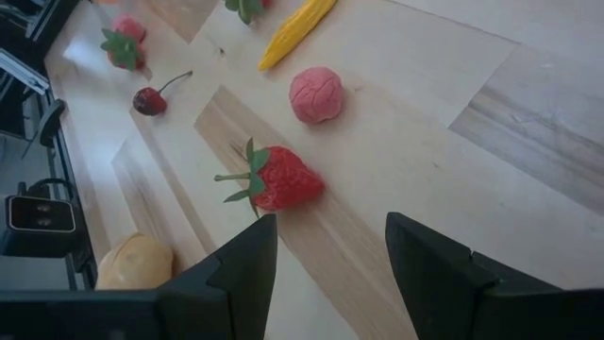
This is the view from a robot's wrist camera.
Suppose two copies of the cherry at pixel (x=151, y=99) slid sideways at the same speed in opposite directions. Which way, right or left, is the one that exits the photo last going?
Right.
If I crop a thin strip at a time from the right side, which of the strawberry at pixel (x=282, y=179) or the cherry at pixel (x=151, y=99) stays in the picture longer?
The cherry.
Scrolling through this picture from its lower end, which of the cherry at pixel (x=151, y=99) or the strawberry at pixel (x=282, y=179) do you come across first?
The strawberry.
